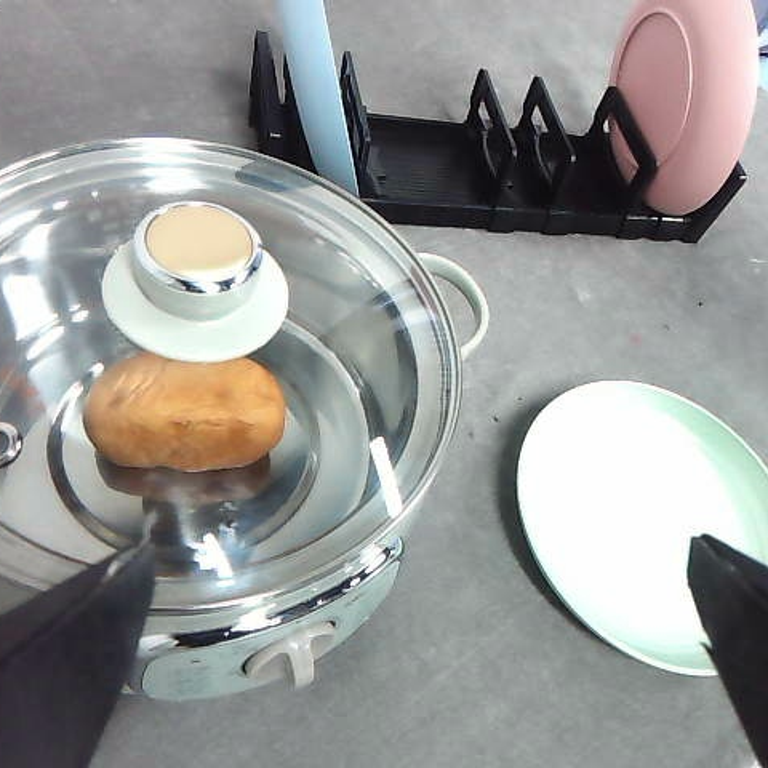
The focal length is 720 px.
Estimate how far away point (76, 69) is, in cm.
59.4
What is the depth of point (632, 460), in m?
0.524
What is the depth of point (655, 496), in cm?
50.9
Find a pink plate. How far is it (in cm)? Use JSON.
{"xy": [684, 71], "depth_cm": 55.1}
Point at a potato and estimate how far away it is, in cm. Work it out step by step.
Position in the image: (157, 412)
Endpoints: (86, 406), (284, 419)
Apparent size = √((284 − 86)² + (419 − 406)²) = 198 px
True size ≈ 9.2 cm
Depth = focal length × true size / apparent size = 720 × 9.2 / 198 = 33.5 cm
